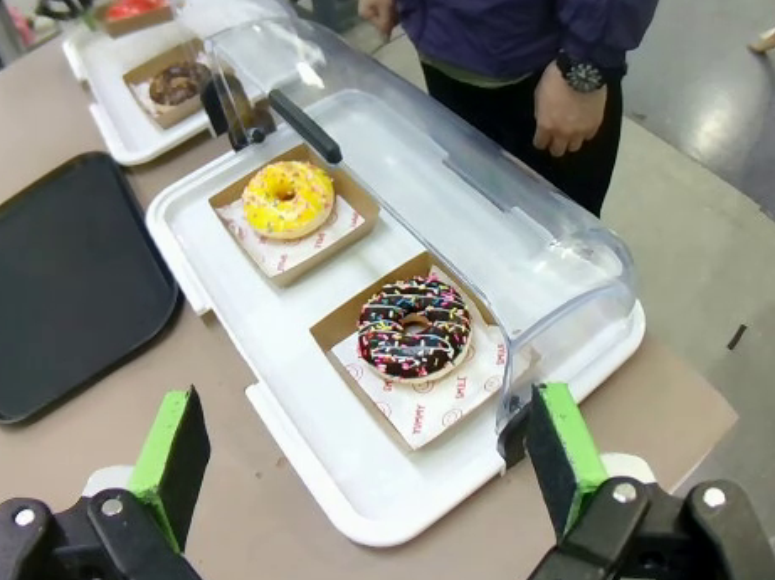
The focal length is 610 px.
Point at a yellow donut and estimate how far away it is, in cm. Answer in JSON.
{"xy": [288, 199], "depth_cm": 62.8}
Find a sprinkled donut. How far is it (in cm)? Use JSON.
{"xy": [414, 328], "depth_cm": 48.6}
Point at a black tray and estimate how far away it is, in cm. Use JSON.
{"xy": [66, 288], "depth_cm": 60.5}
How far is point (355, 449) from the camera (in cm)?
45.7
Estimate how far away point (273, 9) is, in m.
0.656
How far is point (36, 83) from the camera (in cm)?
91.5
